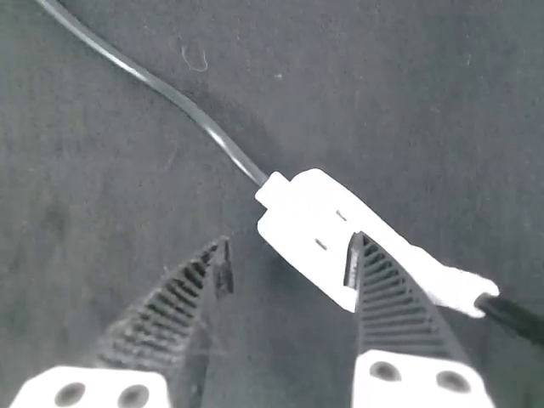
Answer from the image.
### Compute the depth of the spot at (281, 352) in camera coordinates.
Around 5.4 inches.

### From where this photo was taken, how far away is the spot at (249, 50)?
Around 5.6 inches.

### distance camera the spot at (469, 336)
Somewhere near 5.5 inches.

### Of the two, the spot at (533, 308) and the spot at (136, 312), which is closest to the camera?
That would be the spot at (136, 312).

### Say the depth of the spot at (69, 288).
About 5.3 inches from the camera.

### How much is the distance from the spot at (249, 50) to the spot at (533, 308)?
The distance is about 5.5 inches.

